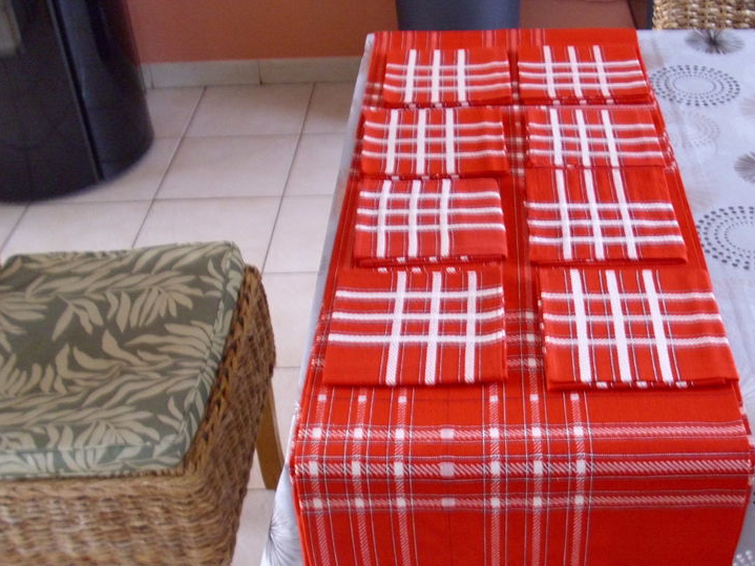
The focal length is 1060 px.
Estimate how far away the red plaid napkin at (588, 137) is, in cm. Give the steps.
Edge pixels: (525, 138), (666, 138)
Real size: about 18.9 cm
Size in pixels = 666 - 525 = 141 px
Distance = focal length * real size / size in pixels = 1060 * 18.9 / 141 = 142.1 cm
